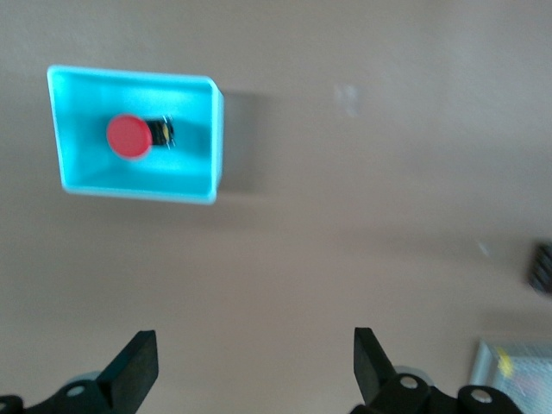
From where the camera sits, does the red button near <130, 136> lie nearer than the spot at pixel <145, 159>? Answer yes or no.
yes
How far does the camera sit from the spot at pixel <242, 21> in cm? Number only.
32.3
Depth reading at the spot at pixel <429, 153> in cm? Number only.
36.0
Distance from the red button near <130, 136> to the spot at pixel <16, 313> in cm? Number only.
33.0
